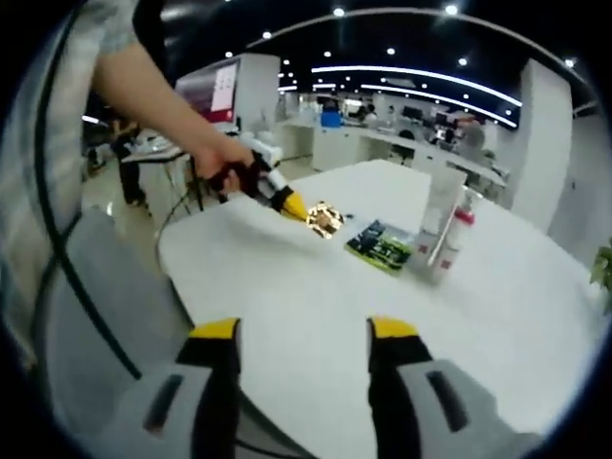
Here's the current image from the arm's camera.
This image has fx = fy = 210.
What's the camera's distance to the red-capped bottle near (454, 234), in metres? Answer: 0.241
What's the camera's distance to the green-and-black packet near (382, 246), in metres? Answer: 0.372
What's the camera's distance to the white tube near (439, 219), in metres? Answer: 0.266
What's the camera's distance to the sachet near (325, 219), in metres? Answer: 0.336
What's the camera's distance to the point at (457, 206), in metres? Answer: 0.253
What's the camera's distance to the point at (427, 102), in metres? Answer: 4.156
